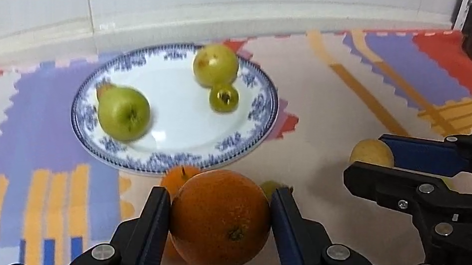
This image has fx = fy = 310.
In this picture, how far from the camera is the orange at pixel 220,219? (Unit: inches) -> ~4.0 inches
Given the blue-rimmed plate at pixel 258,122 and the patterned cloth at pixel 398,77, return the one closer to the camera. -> the blue-rimmed plate
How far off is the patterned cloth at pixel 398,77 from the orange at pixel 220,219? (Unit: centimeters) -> ~40.8 centimeters
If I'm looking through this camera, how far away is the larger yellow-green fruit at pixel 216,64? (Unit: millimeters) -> ~322 millimeters
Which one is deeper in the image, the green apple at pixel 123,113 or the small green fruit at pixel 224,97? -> the small green fruit
